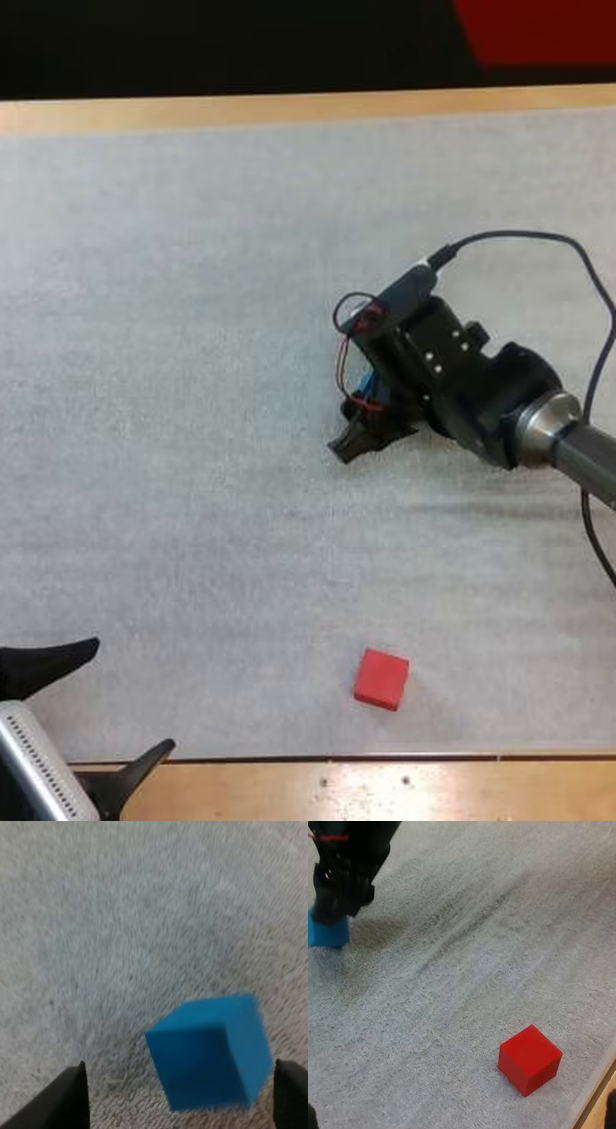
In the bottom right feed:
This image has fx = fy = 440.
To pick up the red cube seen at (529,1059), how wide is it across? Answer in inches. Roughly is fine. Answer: 2 in
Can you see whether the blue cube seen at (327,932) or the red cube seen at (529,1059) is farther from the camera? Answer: The blue cube
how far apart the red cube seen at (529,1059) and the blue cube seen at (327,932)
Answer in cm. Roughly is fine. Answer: 26 cm
